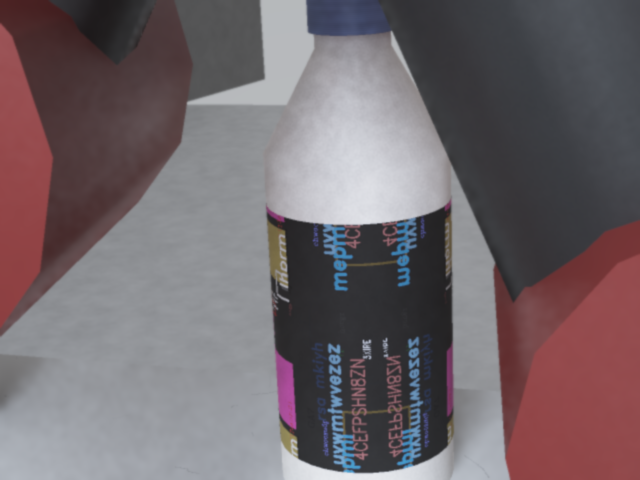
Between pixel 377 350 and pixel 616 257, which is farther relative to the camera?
pixel 377 350

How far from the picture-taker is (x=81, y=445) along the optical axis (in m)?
0.448

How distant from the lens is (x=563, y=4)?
199mm

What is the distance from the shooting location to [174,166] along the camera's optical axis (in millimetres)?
3864

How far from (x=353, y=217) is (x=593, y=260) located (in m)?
0.156

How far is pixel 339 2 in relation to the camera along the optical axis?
35.6 cm

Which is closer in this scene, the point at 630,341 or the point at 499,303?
the point at 630,341

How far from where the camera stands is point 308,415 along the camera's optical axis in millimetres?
388

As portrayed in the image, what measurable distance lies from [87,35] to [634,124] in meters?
0.110

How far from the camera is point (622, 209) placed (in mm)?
210

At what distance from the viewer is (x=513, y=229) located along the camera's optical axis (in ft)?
0.746

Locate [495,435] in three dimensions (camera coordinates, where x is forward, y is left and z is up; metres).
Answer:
(0.440, -0.069, -0.077)

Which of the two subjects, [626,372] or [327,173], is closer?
[626,372]

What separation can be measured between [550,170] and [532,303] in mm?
28

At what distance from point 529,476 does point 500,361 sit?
0.142 feet

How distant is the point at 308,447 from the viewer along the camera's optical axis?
0.392 metres

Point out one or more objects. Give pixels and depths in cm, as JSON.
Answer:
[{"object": "bottle", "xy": [360, 261], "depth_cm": 36.3}]

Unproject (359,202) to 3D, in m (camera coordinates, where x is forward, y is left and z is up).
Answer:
(0.357, -0.013, 0.012)
